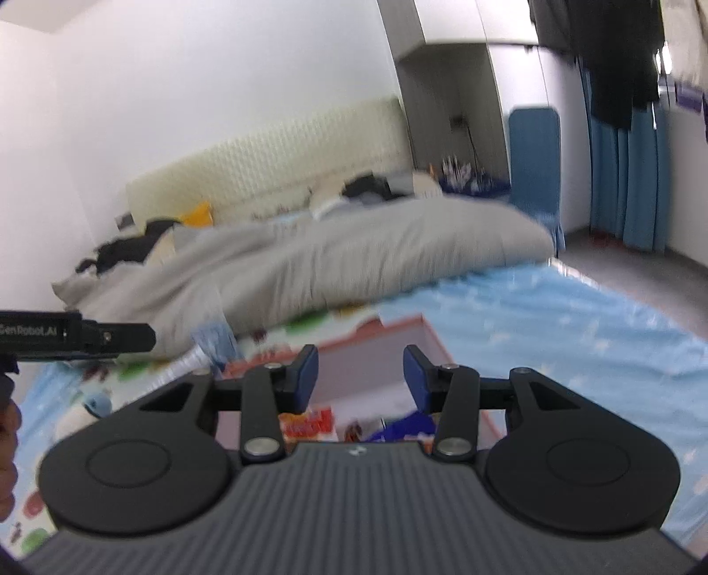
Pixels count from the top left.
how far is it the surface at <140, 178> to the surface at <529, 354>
Around 225.8 centimetres
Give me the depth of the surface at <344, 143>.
Around 185.2 centimetres
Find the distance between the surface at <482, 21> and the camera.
Around 126.8 centimetres
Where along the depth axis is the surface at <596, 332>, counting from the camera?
Around 46.7 centimetres
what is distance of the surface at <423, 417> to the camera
Around 38.2 centimetres
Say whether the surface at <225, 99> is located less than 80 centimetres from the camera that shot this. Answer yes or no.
No
